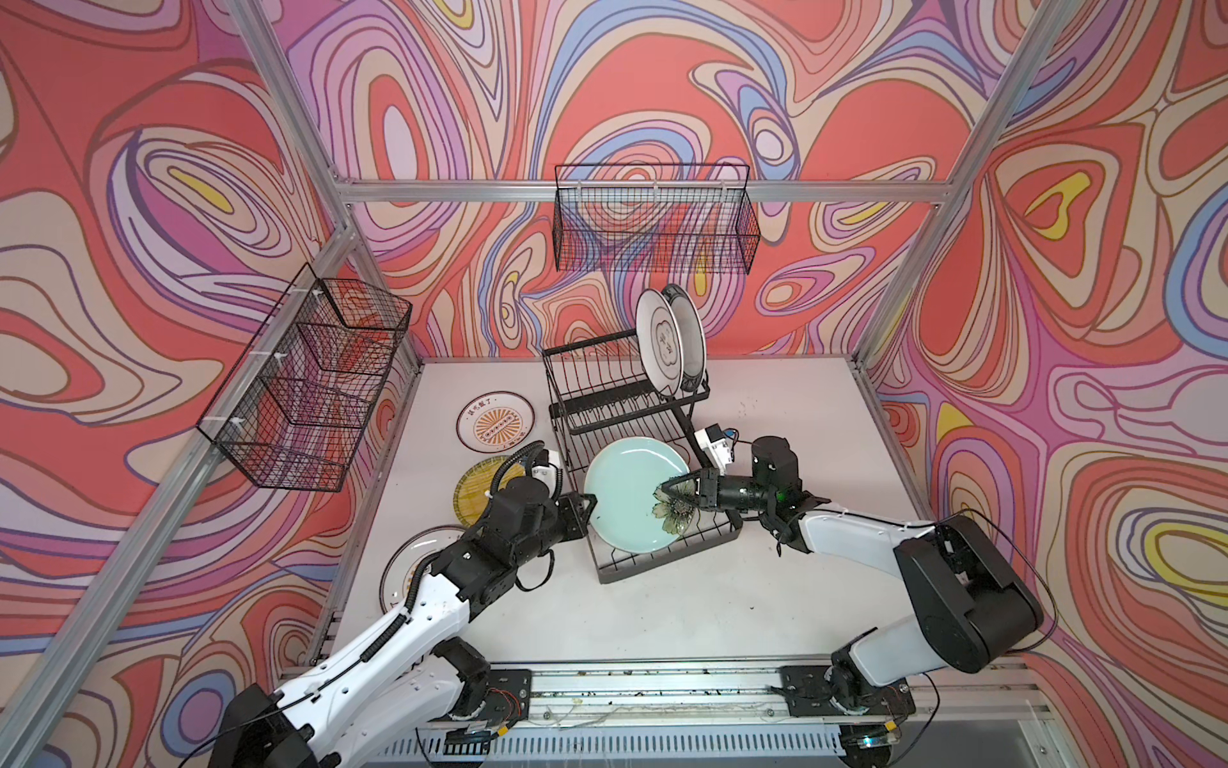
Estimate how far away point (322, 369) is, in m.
0.83
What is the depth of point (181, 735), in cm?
59.4
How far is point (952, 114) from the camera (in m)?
0.83
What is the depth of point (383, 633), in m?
0.48
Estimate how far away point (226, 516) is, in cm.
67.8
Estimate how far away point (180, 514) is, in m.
0.57
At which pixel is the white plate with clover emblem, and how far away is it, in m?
(660, 337), 0.875 m
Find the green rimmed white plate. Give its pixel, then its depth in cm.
(676, 294), 86.0 cm
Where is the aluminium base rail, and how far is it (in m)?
(694, 714), 0.744 m
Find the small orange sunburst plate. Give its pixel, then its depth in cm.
(492, 422), 109.6 cm
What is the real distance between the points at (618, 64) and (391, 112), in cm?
40.5
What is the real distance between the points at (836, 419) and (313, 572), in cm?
113.1
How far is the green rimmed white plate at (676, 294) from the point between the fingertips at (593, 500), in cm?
39.7
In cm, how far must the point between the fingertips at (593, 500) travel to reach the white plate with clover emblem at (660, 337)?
32.1
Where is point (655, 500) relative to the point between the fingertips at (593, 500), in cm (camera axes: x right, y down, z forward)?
10.6, 0.6, 2.4
